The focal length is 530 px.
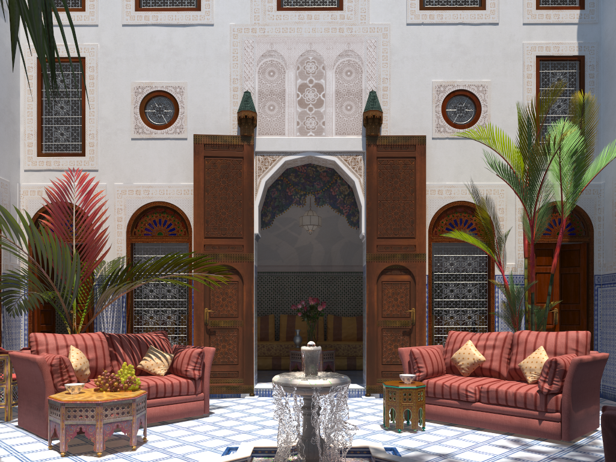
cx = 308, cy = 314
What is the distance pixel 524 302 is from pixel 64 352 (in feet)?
12.5

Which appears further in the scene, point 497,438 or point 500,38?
point 500,38

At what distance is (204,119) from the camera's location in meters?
5.14

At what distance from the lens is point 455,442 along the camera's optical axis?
3356 mm

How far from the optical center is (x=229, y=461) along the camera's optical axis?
9.06 ft

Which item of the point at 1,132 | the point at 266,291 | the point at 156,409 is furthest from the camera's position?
the point at 266,291

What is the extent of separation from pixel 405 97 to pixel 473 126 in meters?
0.72

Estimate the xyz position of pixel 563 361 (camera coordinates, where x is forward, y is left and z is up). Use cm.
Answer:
(331, -160, -30)

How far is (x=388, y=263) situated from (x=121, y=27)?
3470mm

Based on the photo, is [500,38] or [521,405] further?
[500,38]

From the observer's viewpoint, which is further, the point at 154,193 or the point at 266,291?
the point at 266,291

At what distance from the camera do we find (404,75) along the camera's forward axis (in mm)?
5127

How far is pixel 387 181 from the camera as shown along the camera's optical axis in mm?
5060

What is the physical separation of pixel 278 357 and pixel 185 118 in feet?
10.1

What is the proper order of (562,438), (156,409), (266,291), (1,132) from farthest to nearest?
(266,291) → (1,132) → (156,409) → (562,438)

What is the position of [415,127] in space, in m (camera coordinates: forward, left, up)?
(5.13, -1.05, 1.82)

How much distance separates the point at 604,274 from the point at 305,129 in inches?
126

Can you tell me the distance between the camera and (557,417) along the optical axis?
3.31 m

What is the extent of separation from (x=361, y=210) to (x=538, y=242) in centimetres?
174

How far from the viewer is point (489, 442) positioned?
11.0 ft

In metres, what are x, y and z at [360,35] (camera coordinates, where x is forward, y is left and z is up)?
(5.12, -0.51, 2.71)

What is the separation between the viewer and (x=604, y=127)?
199 inches

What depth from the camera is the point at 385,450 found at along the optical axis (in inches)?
116
